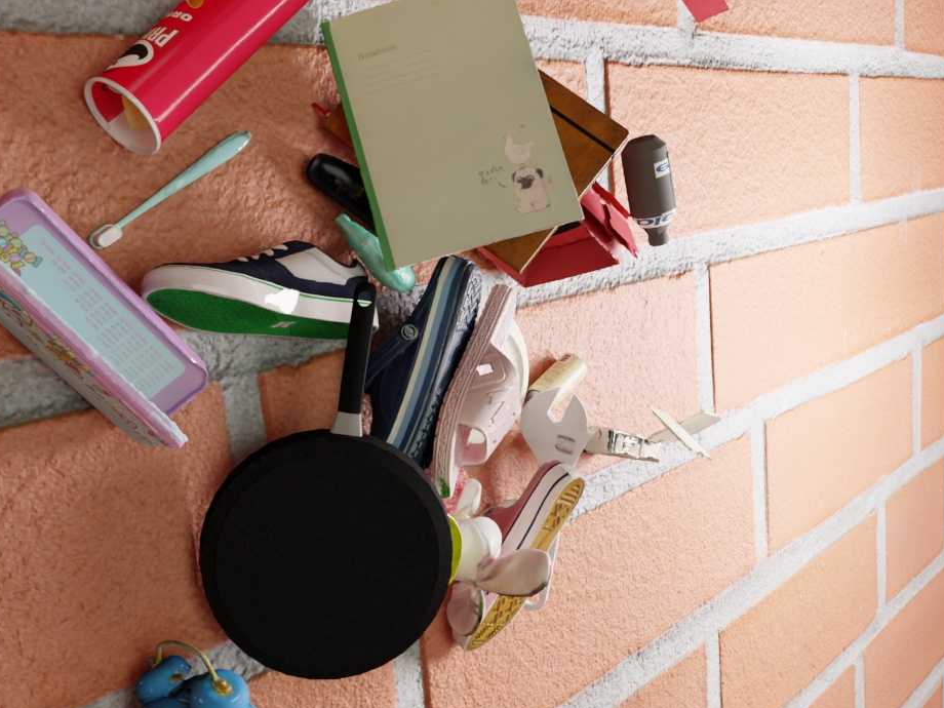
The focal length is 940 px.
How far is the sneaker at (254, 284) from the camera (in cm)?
81.5
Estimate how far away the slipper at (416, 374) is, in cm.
93.2
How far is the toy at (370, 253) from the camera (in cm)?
89.1
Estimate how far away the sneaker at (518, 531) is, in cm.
105.2
